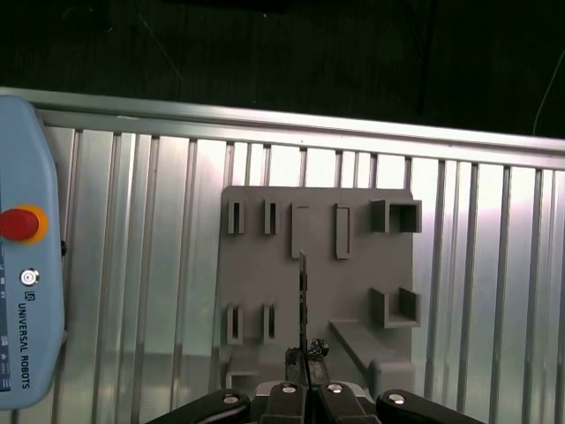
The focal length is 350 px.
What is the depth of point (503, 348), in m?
0.392
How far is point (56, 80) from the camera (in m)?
1.105
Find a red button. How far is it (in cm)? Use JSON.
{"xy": [22, 223], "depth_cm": 30.4}
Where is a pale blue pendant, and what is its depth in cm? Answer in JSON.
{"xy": [26, 266], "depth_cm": 32.2}
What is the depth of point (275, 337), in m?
0.342
